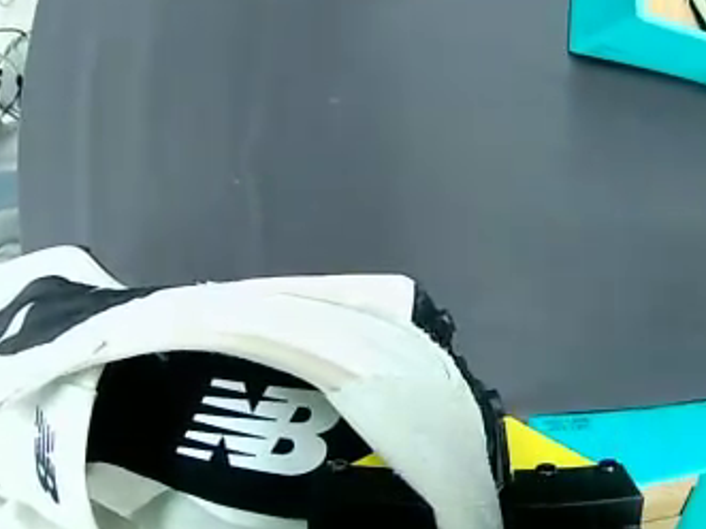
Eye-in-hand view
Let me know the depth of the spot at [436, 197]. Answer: 412 mm
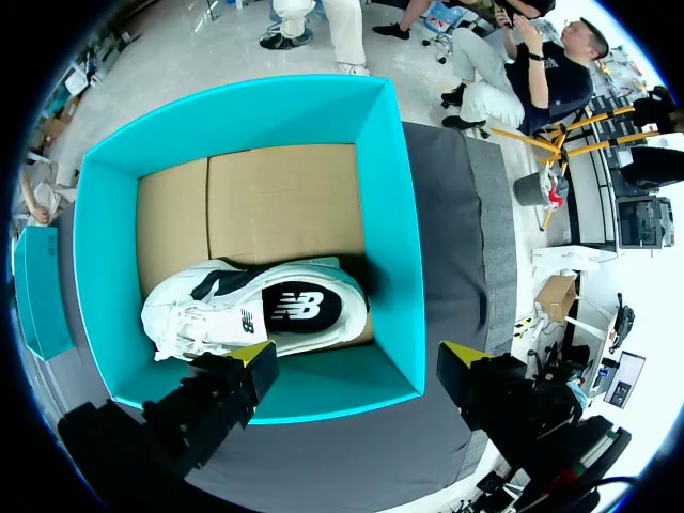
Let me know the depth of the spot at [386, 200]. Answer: 207 mm
